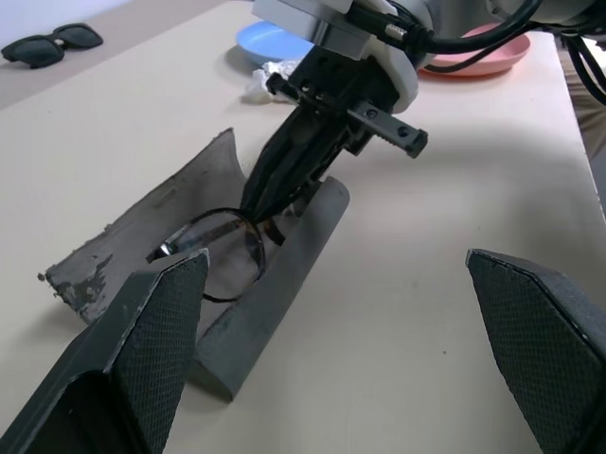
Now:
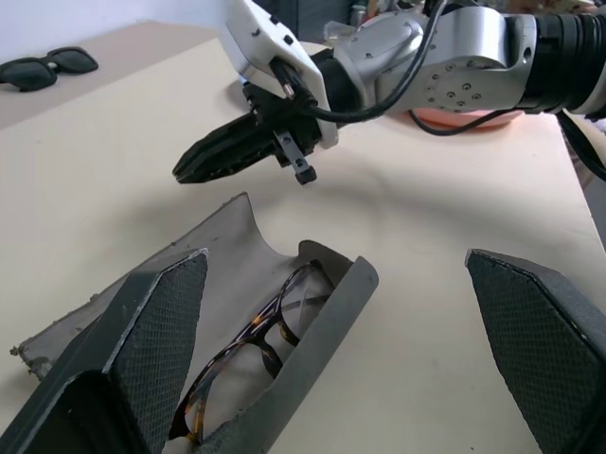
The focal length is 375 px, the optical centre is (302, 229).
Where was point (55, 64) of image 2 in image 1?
[62, 41]
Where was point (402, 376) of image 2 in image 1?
[385, 298]
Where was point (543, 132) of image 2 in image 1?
[543, 78]
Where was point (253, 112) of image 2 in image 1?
moved
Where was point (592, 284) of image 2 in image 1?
[578, 214]
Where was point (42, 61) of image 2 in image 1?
[49, 38]
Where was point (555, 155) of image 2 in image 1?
[556, 98]
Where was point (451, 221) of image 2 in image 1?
[442, 164]
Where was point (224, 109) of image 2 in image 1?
[224, 72]
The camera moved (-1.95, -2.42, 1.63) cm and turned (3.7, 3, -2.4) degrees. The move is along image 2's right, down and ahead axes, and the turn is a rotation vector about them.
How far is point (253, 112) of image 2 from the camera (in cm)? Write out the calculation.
Match in image 1: it moved, so can't triangulate
Estimated depth ≈ 24.8 cm
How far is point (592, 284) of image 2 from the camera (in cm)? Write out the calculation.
Match in image 1: (578, 214)
Lens distortion: small
With the camera's turn undone = (578, 214) rotated by (-3.7, -3, 2.4) degrees = (549, 249)
Parallax in x = 549 − 592 = -43 px
Pixels from centre = 549 − 302 = 247 px
Depth = (focal length × move right − pixels from centre × move ahead) / parallax = (375 × (-1.95) − 247 × 1.63) / (-43) = (-731.25 − 402.61) / (-43) = -1133.86 / (-43) = 26.4 cm
